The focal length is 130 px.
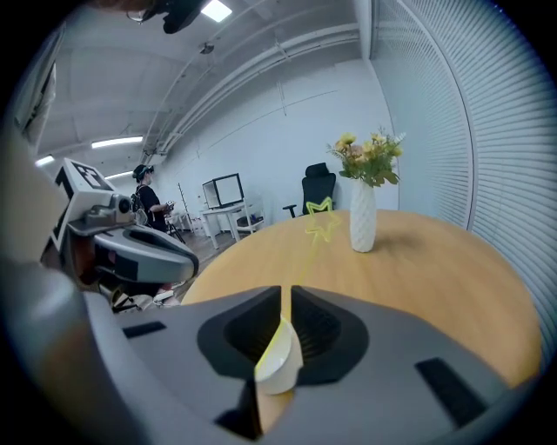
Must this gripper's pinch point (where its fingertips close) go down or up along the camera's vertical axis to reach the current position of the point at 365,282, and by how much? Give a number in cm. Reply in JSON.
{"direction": "down", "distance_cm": 8.2}

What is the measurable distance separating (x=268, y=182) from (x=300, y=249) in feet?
6.82

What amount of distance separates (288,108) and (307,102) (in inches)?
12.40

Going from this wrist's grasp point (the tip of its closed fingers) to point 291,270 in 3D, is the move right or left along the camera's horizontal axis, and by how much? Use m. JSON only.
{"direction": "right", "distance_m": 0.036}

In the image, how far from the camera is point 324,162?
5.652 feet

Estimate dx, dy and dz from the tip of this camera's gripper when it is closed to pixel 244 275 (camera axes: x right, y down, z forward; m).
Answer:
(-0.096, 0.104, 0.246)

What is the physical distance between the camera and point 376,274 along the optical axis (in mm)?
252

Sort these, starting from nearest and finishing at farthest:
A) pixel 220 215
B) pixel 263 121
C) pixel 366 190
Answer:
pixel 366 190
pixel 263 121
pixel 220 215

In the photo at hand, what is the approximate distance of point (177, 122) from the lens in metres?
2.50

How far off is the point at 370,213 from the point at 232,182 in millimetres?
2093

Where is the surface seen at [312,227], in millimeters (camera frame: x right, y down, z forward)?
(144, 32, 603)

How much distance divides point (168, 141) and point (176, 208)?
2.53 meters

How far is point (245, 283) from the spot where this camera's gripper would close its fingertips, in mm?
253

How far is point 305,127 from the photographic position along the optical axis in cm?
173.5

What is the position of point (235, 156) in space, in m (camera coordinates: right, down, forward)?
(-0.922, -1.285, 2.431)

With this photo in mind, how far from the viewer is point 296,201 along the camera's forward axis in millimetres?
2239

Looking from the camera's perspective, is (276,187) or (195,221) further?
(195,221)

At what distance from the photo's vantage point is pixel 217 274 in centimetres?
37.5

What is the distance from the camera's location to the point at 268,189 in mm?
2388

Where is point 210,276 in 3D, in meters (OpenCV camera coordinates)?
(-0.221, 0.176, 0.363)

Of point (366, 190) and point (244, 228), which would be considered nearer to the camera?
point (366, 190)

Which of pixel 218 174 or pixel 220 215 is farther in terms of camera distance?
pixel 220 215

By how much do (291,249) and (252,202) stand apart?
164.3 centimetres

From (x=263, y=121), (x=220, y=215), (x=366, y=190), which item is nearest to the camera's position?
(x=366, y=190)

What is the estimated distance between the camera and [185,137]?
2.88 metres

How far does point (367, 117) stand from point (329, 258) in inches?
79.92

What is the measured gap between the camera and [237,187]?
6.772ft
